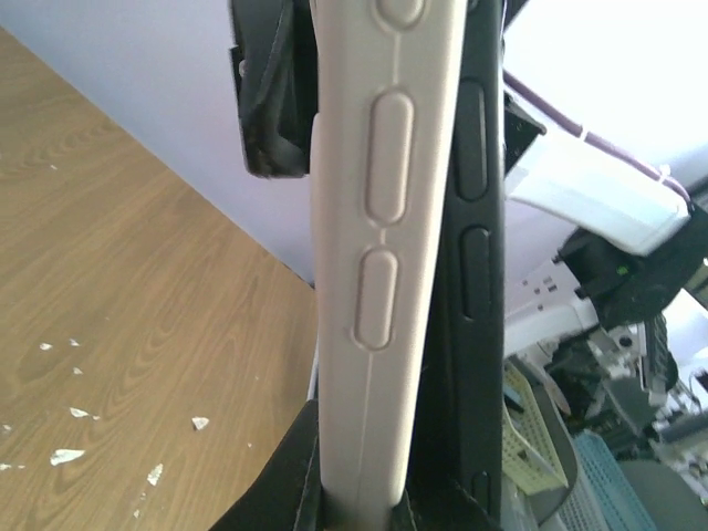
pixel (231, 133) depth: 66.1 cm
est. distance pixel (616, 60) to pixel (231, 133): 55.5 cm
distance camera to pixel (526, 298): 43.6 cm
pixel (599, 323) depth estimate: 40.7 cm
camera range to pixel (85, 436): 33.4 cm
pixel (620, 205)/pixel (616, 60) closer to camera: pixel (620, 205)
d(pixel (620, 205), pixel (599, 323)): 13.1 cm
